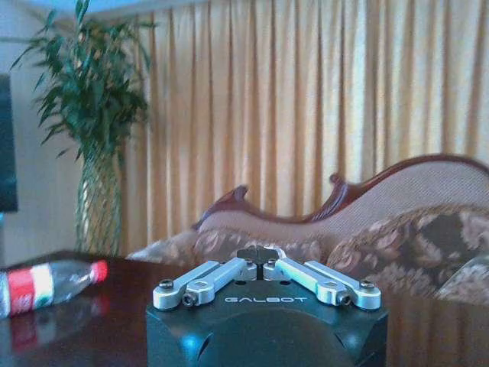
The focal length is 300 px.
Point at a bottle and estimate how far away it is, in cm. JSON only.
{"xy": [50, 283], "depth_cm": 47.1}
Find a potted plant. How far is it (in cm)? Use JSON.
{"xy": [90, 101], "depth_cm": 192.0}
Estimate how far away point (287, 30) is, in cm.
222.8
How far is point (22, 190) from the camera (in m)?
2.379
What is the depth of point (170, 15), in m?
2.537
